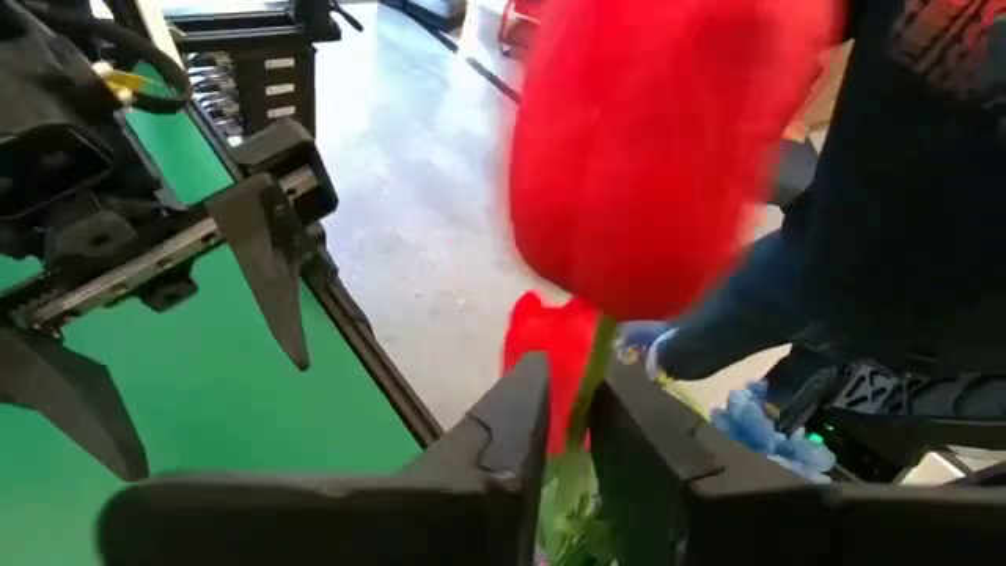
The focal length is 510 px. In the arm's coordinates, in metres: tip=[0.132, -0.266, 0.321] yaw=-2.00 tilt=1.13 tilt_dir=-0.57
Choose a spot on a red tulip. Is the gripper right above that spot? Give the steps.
Red tulip: at (660, 143)
Where the gripper would land: (554, 377)
Offset right in the picture ≈ -0.008 m, ignoring height (the point only appears right of the landing spot because of the viewpoint)
Offset up in the picture ≈ -0.005 m, ignoring height (the point only appears above the landing spot because of the viewpoint)
Picture right, in the arm's axes = (cos(yaw), sin(yaw)) = (cos(-2.00), sin(-2.00)) = (-0.416, -0.909)
Picture up, in the arm's axes = (-sin(yaw), cos(yaw)) = (0.909, -0.416)
Move = offset right * picture right + offset up * picture up = -0.008 * (-0.416, -0.909) + (-0.005) * (0.909, -0.416) = (-0.001, 0.009) m
New position = tip + move = (0.132, -0.266) + (-0.001, 0.009) = (0.131, -0.257) m
Distance to move = sqrt((-0.001)^2 + 0.009^2) = 0.009 m
Lined up (within 0.02 m)? 0.009 < 0.02, so yes
